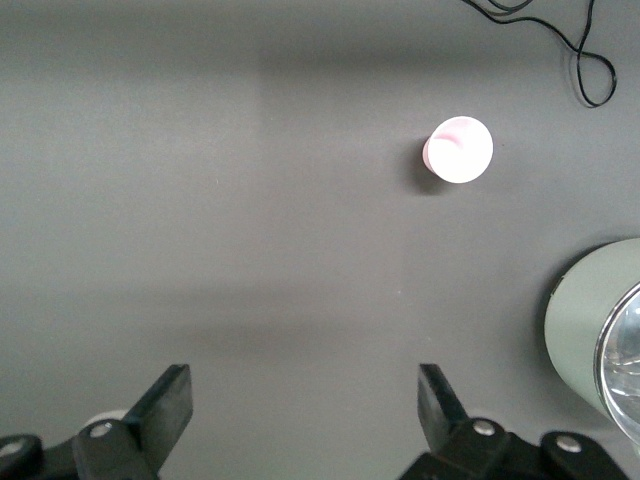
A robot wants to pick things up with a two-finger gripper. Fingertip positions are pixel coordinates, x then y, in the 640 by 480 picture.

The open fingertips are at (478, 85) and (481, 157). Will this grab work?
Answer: No

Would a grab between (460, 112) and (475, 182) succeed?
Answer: Yes

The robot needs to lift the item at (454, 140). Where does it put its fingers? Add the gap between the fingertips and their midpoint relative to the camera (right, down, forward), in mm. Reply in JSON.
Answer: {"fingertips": [[444, 117], [460, 186]], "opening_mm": 90, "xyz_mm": [166, -114, 494]}

